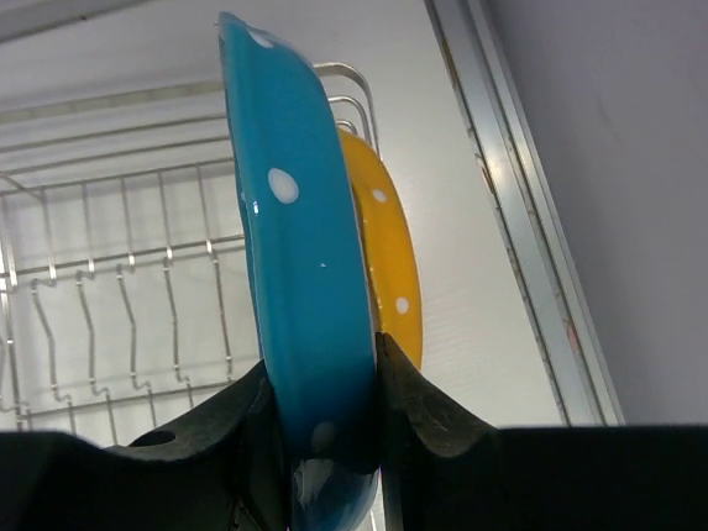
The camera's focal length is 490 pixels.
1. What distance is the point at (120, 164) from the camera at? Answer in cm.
Roughly 40.5 cm.
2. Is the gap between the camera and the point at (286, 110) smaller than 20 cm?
yes
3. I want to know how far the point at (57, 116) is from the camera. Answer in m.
I'd estimate 0.408 m.
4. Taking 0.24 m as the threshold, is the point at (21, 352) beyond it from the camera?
yes
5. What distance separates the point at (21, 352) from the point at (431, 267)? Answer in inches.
It comes to 13.4 in.
